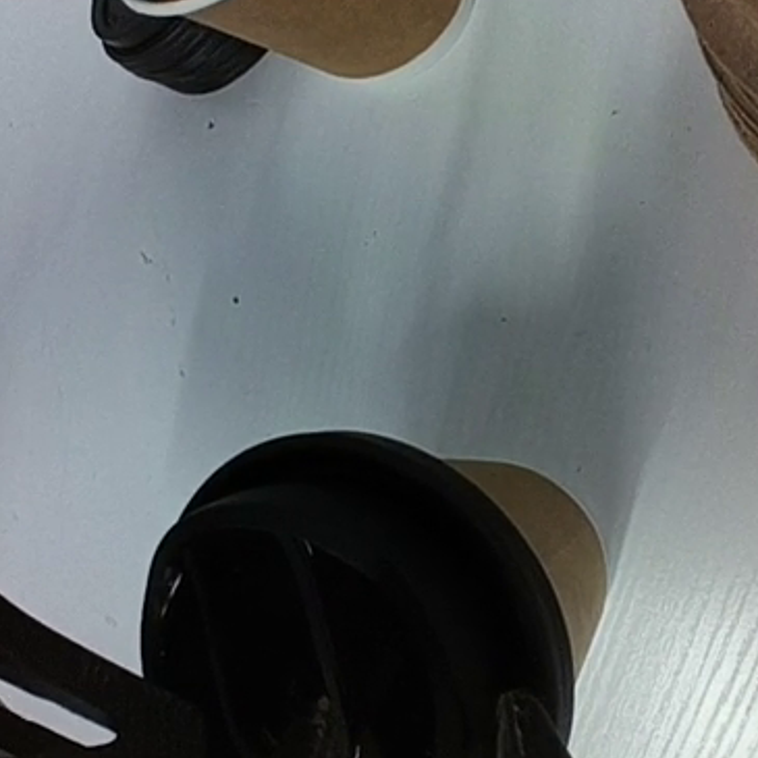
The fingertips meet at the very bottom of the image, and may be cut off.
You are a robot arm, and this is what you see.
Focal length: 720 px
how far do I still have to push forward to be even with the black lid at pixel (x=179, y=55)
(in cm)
21
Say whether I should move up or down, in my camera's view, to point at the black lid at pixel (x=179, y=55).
up
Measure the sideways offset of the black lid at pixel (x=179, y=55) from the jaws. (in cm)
left by 9
